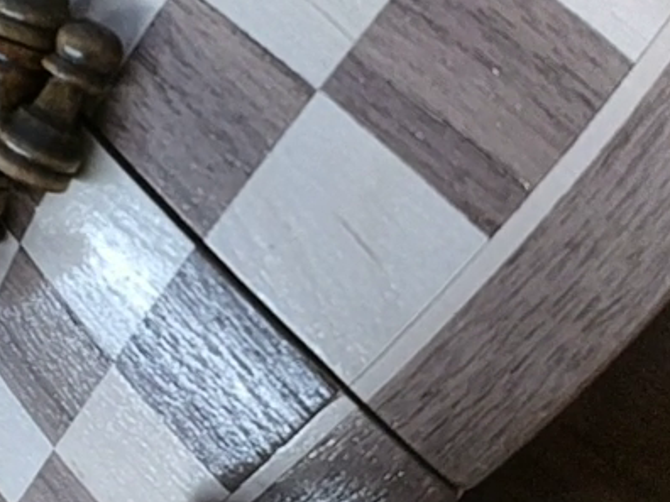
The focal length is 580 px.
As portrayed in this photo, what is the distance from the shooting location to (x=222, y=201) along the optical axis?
86mm

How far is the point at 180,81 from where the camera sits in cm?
8.5

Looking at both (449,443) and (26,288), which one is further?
(26,288)

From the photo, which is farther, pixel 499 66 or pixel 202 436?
pixel 202 436

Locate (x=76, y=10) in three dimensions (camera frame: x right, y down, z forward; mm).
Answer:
(-47, -44, 91)

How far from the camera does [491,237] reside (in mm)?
74

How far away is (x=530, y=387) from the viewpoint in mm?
75

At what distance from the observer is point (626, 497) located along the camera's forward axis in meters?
0.093

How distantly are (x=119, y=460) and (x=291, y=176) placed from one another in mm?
65

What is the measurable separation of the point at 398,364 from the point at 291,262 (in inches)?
0.83

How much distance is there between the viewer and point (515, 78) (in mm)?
70

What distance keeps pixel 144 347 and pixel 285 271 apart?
0.030m

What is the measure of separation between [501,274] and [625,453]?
0.164 ft

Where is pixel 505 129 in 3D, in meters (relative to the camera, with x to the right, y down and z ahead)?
(0.022, -0.016, 0.071)

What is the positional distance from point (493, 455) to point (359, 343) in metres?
0.026

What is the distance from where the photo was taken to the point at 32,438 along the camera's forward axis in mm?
109

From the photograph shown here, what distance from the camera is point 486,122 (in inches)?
2.83

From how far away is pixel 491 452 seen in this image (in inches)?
3.05

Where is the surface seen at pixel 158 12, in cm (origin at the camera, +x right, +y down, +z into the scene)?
(-2.9, -3.9, 8.5)
